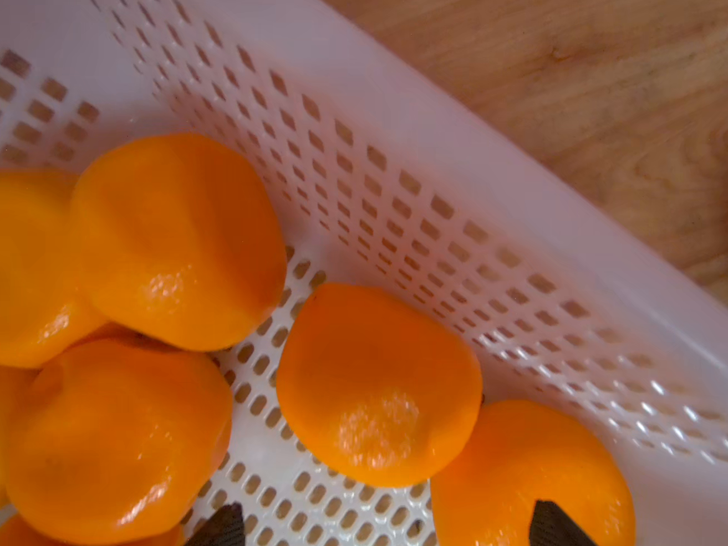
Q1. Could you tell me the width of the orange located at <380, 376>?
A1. approximately 69 mm

